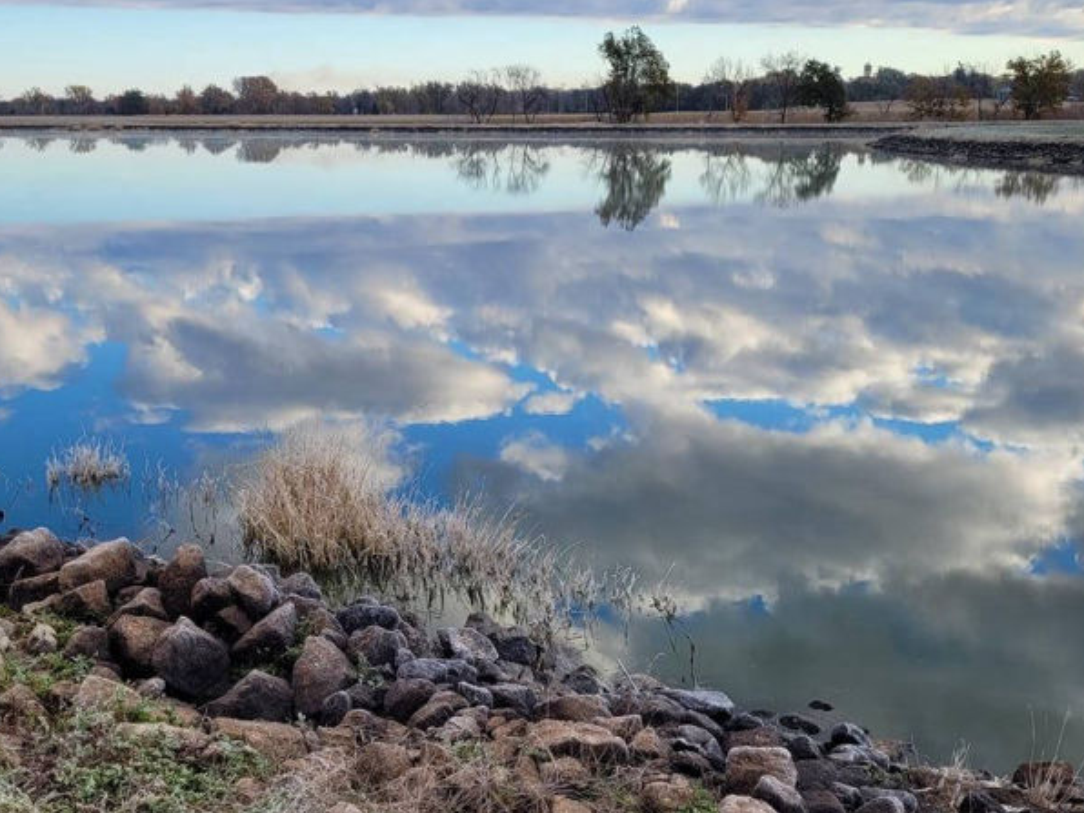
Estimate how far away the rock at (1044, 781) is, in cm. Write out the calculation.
Opposite edges: (1015, 768), (1077, 788)
Physical span ≈ 38.9 cm
Span in the image = √((1077 − 1015)² + (788 − 768)²) = 65 px
Focal length ≈ 1170 px
Depth = focal length × physical span ÷ span in the image = 1170 × 38.9 ÷ 65 = 700.2 cm
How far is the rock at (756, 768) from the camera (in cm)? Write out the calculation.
Opposite edges: (725, 768), (796, 768)
Physical span ≈ 38.2 cm
Span in the image = 796 − 725 = 71 px
Depth = focal length × physical span ÷ span in the image = 1170 × 38.2 ÷ 71 = 629.5 cm
